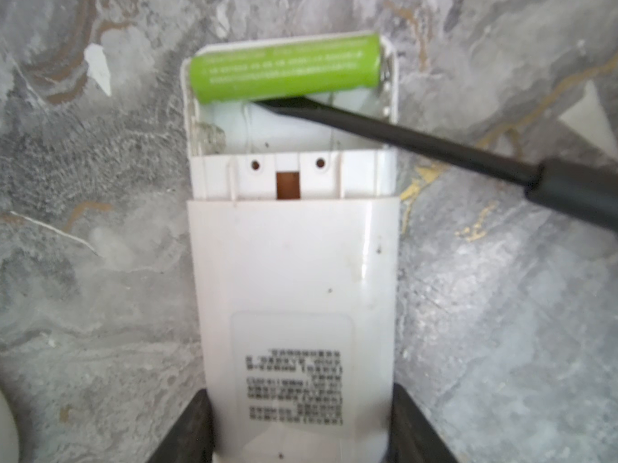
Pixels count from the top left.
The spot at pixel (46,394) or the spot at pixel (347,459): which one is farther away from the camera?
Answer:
The spot at pixel (46,394) is further.
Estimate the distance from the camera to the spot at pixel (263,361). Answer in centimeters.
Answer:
Around 8.0 cm.
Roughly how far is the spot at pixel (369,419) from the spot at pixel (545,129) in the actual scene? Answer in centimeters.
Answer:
~8.4 cm
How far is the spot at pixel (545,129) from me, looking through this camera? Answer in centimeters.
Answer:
7.9 cm or so.
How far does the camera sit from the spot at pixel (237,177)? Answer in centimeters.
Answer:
Roughly 7.4 cm.
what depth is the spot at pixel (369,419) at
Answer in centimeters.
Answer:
8.3 cm.
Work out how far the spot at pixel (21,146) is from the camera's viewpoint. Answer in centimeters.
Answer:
Estimated at 9.1 cm.
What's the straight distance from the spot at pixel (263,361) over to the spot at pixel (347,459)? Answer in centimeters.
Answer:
Looks like 3.5 cm.
